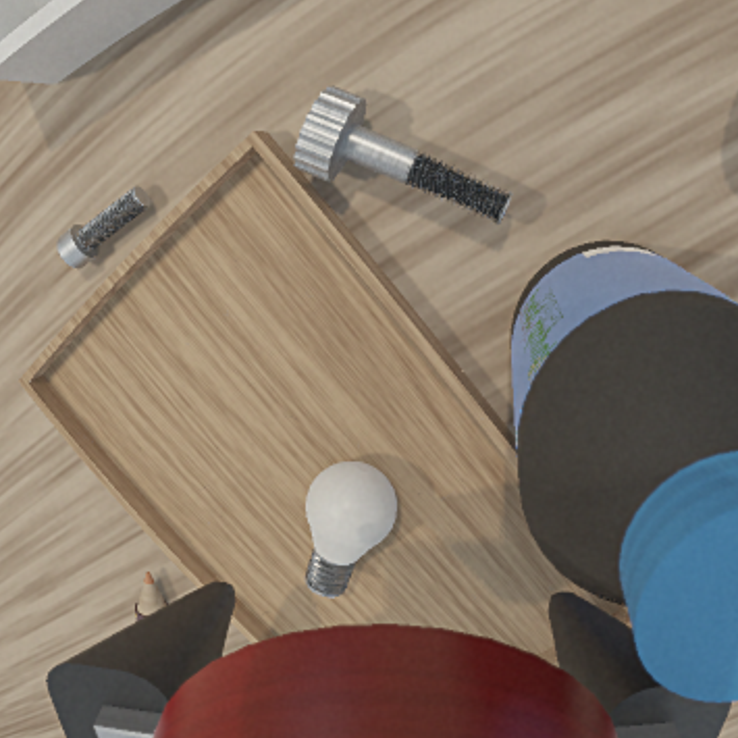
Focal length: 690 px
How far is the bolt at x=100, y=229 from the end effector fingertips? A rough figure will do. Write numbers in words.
Fourteen centimetres.

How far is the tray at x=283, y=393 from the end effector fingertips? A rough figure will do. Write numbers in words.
Eight centimetres.

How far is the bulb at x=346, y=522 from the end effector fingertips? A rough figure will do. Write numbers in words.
Four centimetres.

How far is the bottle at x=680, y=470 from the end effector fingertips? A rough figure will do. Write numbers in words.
Nine centimetres.

